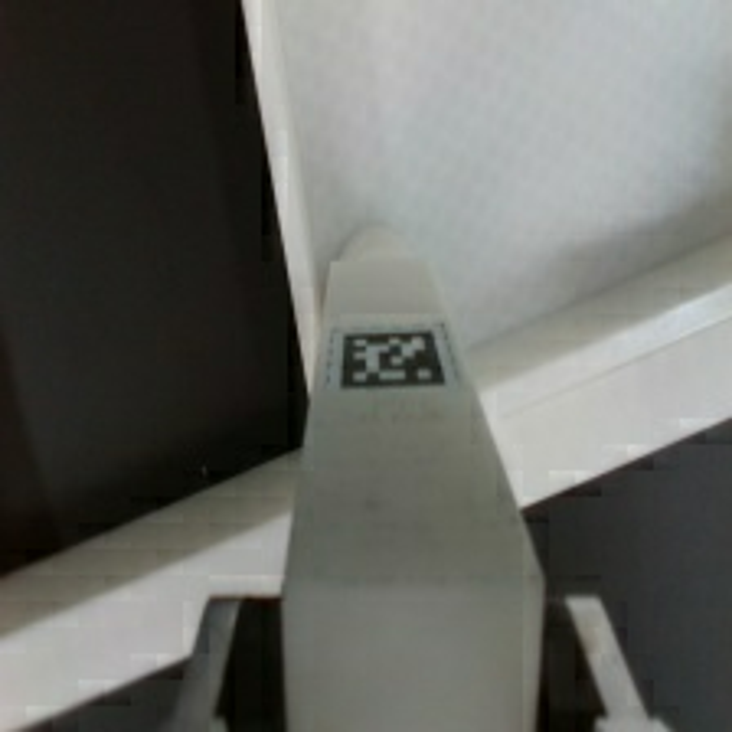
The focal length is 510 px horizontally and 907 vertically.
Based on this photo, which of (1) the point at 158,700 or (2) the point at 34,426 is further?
(1) the point at 158,700

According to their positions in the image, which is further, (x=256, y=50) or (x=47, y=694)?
(x=47, y=694)

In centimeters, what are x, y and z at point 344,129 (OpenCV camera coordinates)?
(-0.9, -4.5, 18.0)

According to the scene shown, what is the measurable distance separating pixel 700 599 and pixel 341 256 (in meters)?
0.180

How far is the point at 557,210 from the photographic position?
0.191 m

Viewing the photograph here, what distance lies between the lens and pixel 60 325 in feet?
0.614

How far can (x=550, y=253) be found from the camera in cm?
19.4

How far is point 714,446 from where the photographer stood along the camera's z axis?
214 mm

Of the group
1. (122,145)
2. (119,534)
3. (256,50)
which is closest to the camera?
(256,50)

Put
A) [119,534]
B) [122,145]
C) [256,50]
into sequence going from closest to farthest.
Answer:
[256,50] < [122,145] < [119,534]

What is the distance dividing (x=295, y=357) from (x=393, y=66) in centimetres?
6.9

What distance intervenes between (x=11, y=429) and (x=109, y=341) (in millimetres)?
43

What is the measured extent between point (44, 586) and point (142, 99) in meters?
0.106

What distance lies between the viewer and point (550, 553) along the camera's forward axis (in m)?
0.217

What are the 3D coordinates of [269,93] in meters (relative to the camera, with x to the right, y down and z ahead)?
(-0.030, -0.044, 0.150)

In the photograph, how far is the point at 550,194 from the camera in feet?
0.623

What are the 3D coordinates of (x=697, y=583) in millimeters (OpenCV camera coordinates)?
(142, 55, 225)

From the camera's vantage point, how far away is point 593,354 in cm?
17.4

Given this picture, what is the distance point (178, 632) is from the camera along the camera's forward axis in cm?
17.9

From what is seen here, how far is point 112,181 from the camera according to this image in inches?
7.08

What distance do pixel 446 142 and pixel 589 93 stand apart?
5.2 centimetres

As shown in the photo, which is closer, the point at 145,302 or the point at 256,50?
the point at 256,50

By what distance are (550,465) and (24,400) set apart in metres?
0.191
